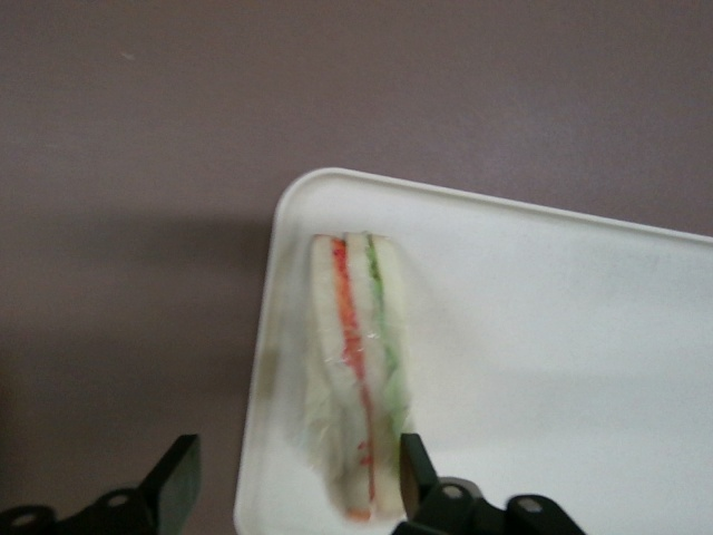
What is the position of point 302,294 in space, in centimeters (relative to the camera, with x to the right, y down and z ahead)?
(-3.6, 1.4, 27.2)

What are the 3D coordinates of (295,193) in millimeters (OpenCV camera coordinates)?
(-39, -48, 262)

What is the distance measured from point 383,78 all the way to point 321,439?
7.88 inches

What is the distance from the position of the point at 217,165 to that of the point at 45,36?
12.3 cm

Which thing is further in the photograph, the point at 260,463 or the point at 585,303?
the point at 260,463

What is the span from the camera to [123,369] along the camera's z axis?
28.6 centimetres

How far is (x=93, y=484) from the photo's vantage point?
300 mm

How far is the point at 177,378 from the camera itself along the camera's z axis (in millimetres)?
286

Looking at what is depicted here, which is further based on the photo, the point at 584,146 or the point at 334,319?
the point at 584,146

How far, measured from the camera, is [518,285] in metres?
0.267

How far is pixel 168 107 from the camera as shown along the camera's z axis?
0.257m

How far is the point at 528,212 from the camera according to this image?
26.0cm

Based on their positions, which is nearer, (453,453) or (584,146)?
(584,146)

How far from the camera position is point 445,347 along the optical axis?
0.900 ft

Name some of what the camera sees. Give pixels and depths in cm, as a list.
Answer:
- sandwich (359, 380): 20.3 cm
- cream tray (535, 368): 27.5 cm

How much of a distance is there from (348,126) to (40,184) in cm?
19.4

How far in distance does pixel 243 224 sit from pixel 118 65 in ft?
0.386

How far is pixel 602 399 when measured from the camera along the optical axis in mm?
278
